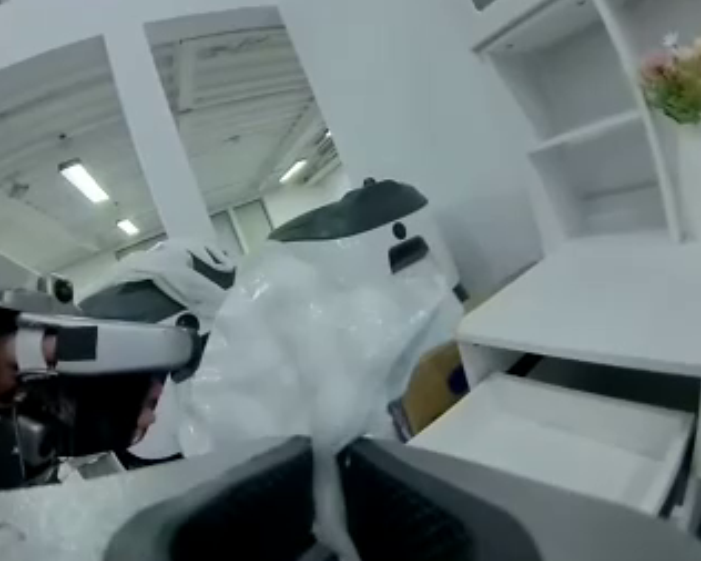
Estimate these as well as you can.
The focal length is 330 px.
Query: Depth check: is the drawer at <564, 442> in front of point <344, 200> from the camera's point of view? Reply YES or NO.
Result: YES.
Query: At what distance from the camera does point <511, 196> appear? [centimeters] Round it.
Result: 105 cm.
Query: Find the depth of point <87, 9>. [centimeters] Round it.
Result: 118 cm.
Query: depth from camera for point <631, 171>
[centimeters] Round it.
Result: 69 cm.
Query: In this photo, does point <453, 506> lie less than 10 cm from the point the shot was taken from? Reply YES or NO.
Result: YES.
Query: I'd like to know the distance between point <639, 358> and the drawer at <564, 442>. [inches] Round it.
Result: 9 in.
